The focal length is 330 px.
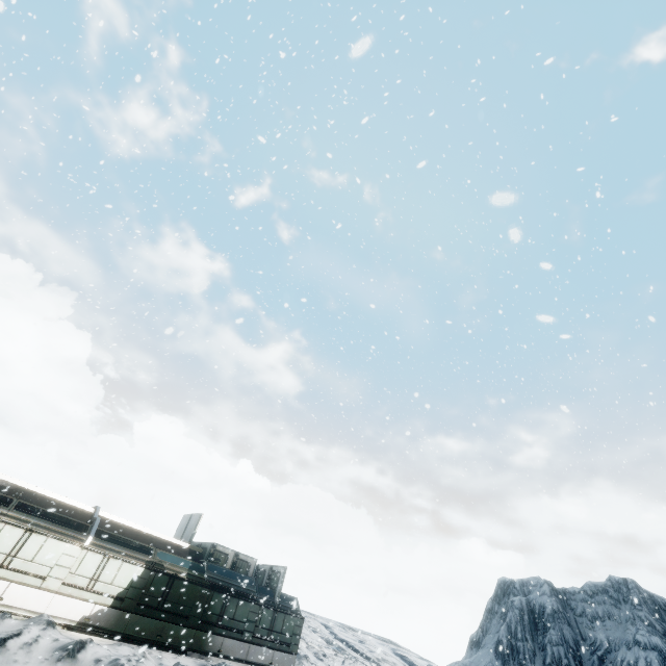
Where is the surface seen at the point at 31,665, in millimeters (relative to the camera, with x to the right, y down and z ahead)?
(-9740, 10749, 10766)

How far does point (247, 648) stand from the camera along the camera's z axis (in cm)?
1902

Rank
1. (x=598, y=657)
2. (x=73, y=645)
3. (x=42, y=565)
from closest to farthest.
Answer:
1. (x=73, y=645)
2. (x=42, y=565)
3. (x=598, y=657)

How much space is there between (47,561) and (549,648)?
3306cm

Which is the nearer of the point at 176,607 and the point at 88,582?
the point at 88,582

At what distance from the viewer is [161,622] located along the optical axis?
55.5 ft

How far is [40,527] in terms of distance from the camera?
1557 cm

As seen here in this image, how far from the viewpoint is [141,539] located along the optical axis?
1945 centimetres

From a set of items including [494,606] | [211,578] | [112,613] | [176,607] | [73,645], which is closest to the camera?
[73,645]

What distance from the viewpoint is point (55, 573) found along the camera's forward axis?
49.4 ft

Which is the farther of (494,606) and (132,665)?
(494,606)

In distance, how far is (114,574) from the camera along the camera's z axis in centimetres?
1639

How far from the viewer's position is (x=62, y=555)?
50.6 feet

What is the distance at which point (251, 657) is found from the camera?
62.3 feet

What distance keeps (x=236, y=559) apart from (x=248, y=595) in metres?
2.40

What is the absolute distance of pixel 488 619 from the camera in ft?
103

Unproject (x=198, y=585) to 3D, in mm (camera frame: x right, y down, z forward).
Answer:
(-7518, 14079, 18578)

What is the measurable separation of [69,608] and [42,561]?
7.97ft

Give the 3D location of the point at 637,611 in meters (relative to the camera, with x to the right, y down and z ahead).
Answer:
(23.54, 21.53, 25.75)

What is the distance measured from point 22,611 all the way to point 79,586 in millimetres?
1943

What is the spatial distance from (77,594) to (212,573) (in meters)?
6.44

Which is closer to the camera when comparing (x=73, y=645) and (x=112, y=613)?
(x=73, y=645)

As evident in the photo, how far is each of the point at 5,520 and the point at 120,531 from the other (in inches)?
229
